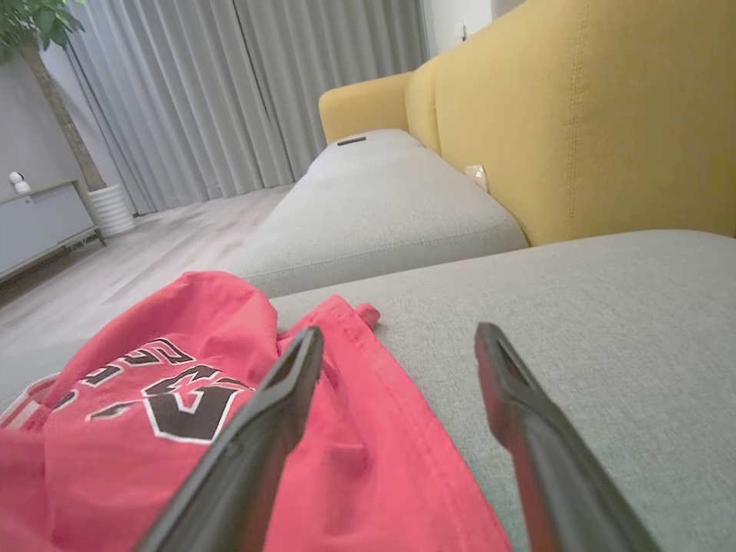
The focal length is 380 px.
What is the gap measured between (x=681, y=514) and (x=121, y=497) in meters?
0.253

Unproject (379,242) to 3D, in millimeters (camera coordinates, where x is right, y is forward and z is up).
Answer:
(21, 652, 56)

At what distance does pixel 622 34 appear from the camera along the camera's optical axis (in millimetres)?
458

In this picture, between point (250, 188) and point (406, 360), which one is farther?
point (250, 188)

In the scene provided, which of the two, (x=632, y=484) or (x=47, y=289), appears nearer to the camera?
(x=632, y=484)

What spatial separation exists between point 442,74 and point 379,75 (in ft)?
7.662

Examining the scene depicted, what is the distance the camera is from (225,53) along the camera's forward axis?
335.2 cm

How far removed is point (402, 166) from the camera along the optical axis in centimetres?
113.7

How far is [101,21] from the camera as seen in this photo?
3.285m

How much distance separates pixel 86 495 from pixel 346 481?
12.1cm

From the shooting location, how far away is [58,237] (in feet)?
8.180

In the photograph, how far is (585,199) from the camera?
21.48 inches

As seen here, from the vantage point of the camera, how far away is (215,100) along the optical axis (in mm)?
3488

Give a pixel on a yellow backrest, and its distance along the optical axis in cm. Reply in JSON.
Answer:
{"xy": [592, 115], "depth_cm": 49.7}

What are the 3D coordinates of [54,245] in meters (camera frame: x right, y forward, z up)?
(-1.945, 2.443, 0.185)

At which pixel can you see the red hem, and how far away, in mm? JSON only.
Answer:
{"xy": [420, 428], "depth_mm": 199}

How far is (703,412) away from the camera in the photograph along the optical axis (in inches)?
7.16

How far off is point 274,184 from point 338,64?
1194 millimetres

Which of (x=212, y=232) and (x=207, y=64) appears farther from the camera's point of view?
(x=207, y=64)
